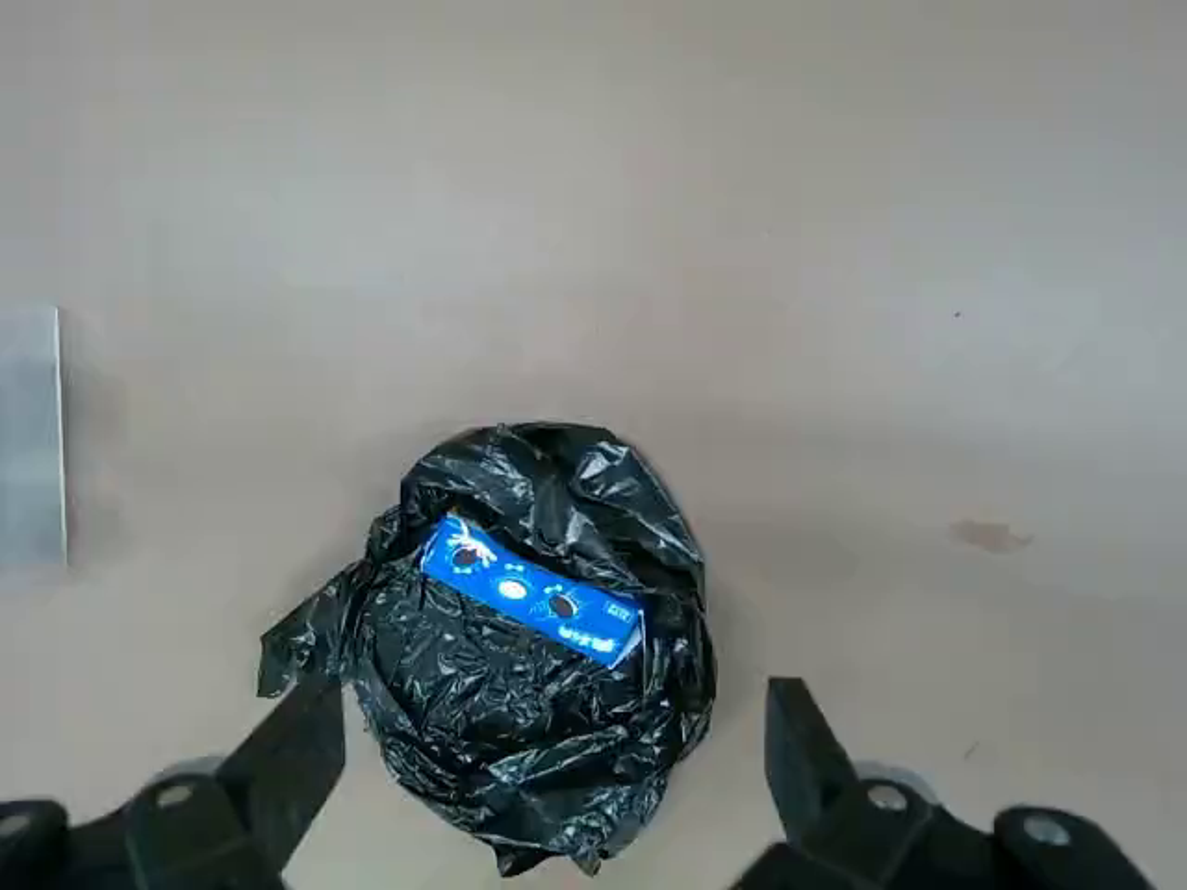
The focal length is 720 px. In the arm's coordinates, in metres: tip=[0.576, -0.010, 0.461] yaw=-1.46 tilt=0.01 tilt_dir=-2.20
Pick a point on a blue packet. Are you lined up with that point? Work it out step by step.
Blue packet: at (599, 625)
Going straight down, the gripper lands at: (589, 446)
Gap right in the picture ≈ 0.008 m
Gap up in the picture ≈ -0.142 m
Picture right, in the arm's axes = (cos(yaw), sin(yaw)) = (cos(-1.46), sin(-1.46)) = (0.111, -0.994)
Picture up, in the arm's axes = (-sin(yaw), cos(yaw)) = (0.994, 0.111)
Move = gap right · picture right + gap up · picture up = 0.008 · (0.111, -0.994) + (-0.142) · (0.994, 0.111) = (-0.140, -0.024) m
New position = tip + move = (0.576, -0.010) + (-0.140, -0.024) = (0.436, -0.034) m
Length of the move = √((-0.140)² + (-0.024)²) = 0.142 m
Lined up (within 0.02 m)? 0.142 ≥ 0.02, so no
